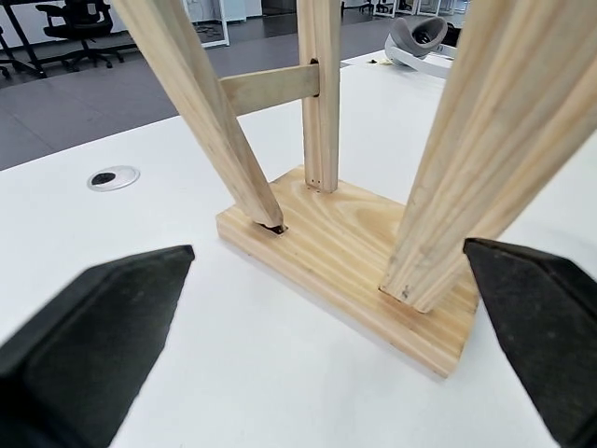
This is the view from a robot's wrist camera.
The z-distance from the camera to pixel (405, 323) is 0.199 m.
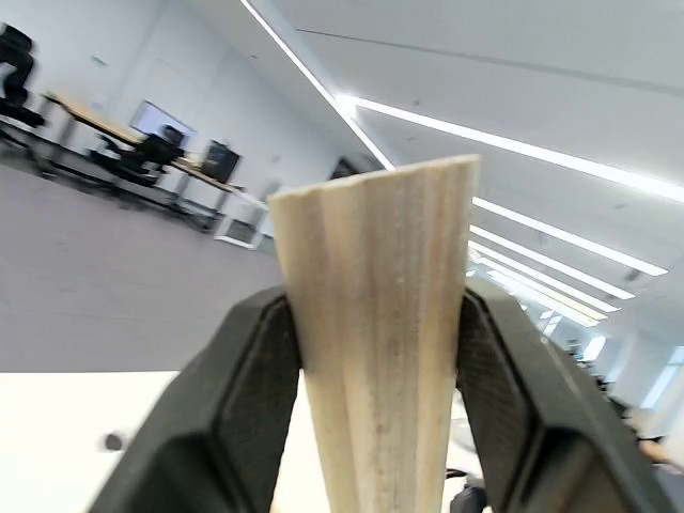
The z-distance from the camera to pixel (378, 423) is 0.085 m.
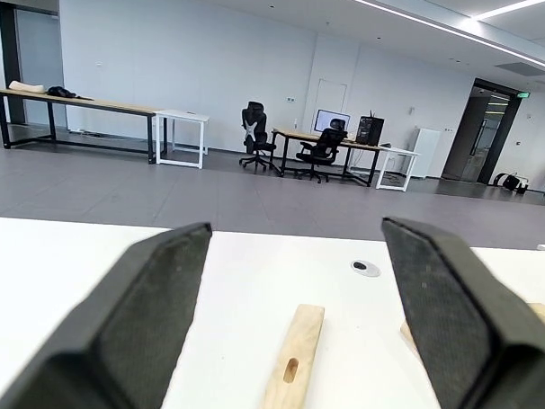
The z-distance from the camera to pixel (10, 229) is 0.483 m.
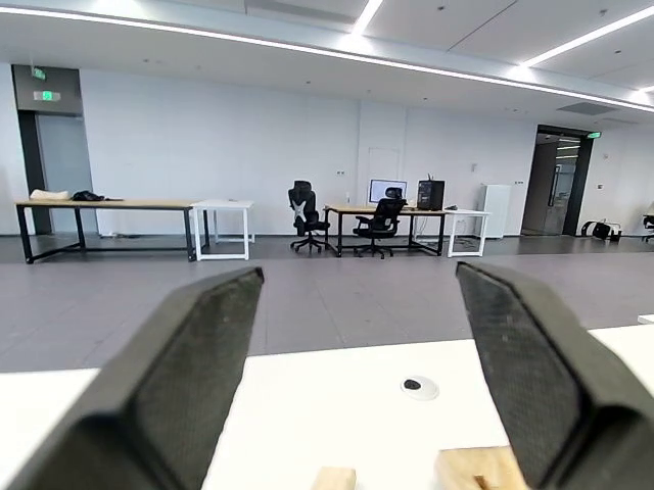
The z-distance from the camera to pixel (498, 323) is 0.074 m.
